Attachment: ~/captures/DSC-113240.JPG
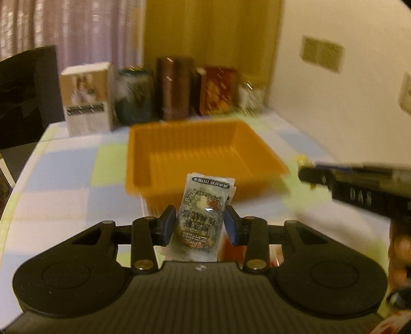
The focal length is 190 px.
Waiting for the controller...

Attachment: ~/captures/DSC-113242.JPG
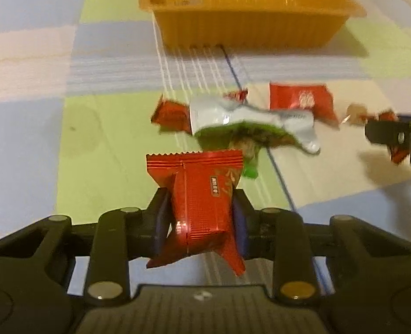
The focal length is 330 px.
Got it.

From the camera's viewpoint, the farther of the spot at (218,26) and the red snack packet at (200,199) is the spot at (218,26).
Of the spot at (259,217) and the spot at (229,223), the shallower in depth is the spot at (259,217).
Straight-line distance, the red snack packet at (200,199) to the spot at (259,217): 4 cm.
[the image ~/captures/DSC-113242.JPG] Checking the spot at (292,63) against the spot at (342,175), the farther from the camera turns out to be the spot at (292,63).
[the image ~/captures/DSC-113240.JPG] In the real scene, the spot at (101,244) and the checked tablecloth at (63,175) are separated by 37 cm, point to point.
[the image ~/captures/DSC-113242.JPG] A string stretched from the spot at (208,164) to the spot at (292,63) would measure 26 cm.
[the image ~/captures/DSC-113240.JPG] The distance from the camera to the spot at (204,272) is 6 cm.
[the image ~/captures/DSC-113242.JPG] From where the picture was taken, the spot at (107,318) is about 6 cm away.
